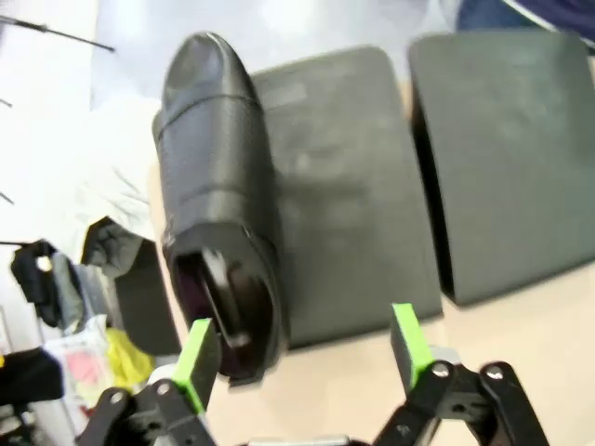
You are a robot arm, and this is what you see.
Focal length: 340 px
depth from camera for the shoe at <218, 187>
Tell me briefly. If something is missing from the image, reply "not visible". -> Approximately 0.205m.
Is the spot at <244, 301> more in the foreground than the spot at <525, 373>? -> yep
